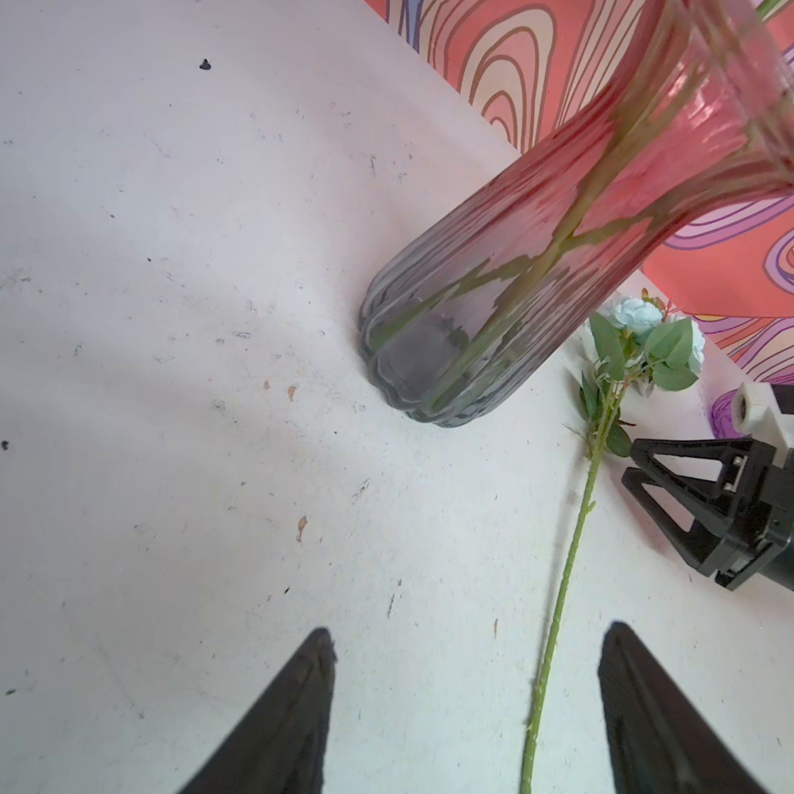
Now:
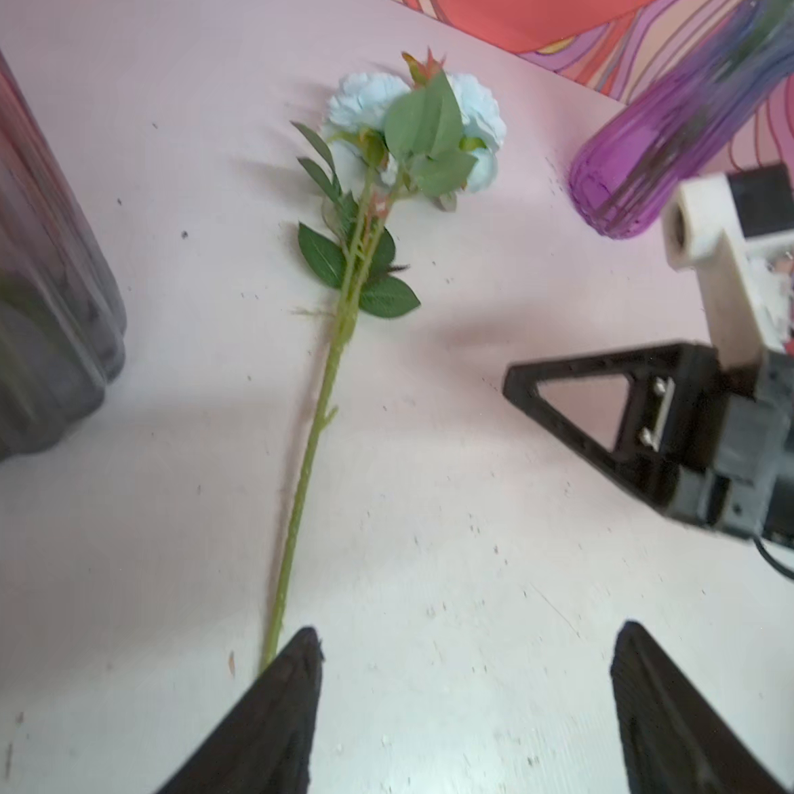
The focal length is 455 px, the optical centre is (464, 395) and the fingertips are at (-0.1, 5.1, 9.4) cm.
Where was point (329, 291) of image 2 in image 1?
[585, 422]
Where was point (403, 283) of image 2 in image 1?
[630, 435]
